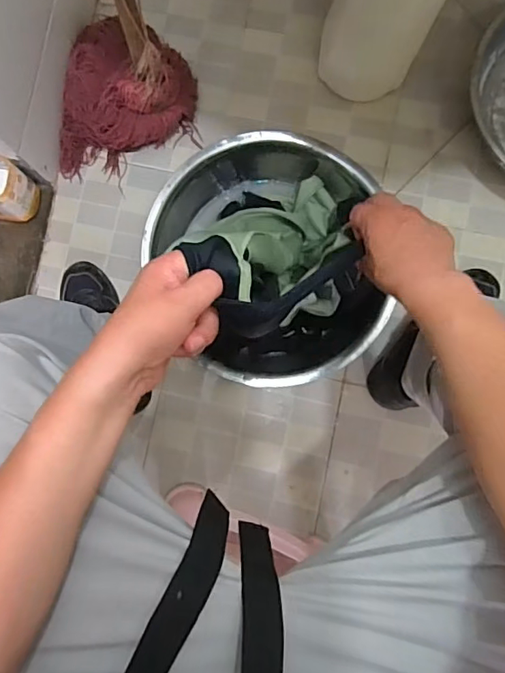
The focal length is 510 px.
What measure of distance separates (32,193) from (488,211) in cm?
78.7

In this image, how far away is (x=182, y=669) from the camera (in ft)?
1.30

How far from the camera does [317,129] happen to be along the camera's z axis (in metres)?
0.91

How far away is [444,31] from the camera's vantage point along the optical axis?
925 millimetres

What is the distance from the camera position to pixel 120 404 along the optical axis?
367 millimetres

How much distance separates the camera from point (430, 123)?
90.9 centimetres

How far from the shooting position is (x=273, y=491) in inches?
34.54

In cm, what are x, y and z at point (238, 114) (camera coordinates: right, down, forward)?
(-2.7, -40.7, 90.8)

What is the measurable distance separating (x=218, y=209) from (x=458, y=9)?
1.850 feet

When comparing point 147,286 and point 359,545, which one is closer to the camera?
point 147,286

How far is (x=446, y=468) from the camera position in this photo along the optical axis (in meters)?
0.45

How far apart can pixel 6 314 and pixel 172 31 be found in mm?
711

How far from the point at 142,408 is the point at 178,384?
0.248 feet

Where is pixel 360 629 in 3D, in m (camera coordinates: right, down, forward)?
(0.075, 0.208, 0.396)

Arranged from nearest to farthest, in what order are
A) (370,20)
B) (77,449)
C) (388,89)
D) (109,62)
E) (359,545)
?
(77,449) < (359,545) < (370,20) < (109,62) < (388,89)

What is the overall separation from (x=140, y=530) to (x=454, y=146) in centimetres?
83.5

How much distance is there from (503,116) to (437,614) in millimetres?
845

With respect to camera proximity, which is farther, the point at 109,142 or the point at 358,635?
the point at 109,142

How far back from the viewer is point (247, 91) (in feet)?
2.98

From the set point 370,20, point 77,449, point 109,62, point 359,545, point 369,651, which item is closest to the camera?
point 77,449

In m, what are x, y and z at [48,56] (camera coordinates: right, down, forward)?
(-0.332, -0.456, 0.761)

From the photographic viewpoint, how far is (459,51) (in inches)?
37.04

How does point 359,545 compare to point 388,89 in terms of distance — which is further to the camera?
point 388,89
